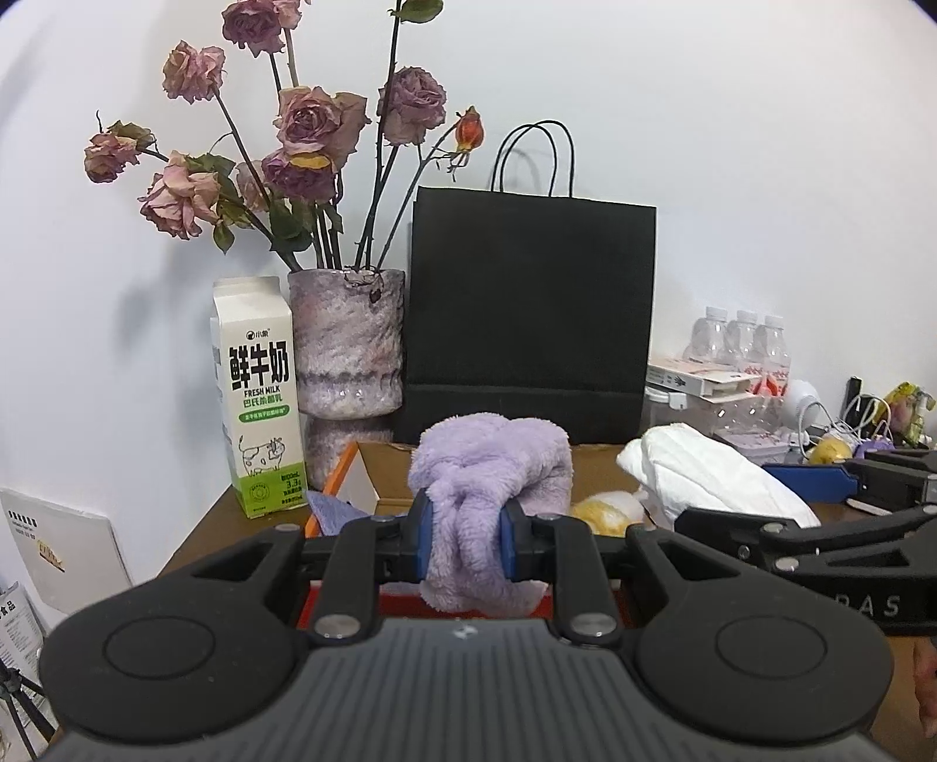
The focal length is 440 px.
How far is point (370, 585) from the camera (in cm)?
7.0
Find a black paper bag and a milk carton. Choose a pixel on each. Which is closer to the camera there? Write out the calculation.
Black paper bag: at (532, 295), depth: about 42.2 cm
Milk carton: at (252, 321), depth: about 35.6 cm
Depths: 35.6 < 42.2
Closer: milk carton
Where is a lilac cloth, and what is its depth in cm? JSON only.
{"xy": [476, 461], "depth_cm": 14.9}
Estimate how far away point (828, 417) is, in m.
0.518
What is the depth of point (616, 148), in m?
0.486
